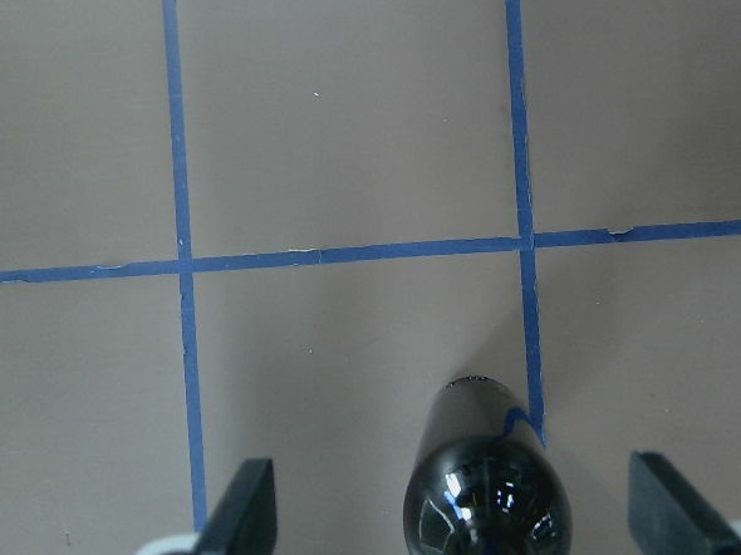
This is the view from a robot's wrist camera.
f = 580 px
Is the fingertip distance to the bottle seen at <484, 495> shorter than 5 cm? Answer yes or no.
No
